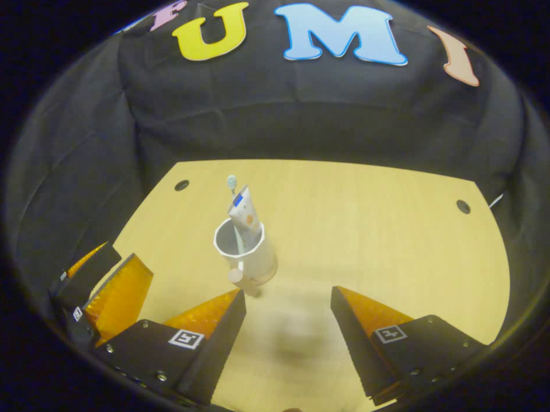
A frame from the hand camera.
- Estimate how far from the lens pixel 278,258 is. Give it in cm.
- around 34.3 cm
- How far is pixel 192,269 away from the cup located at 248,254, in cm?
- around 18.7 cm
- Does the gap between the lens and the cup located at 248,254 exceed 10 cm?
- yes
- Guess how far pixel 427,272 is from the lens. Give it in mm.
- around 252 mm
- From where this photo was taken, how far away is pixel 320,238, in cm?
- around 36.2 cm
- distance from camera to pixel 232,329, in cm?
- around 10.3 cm
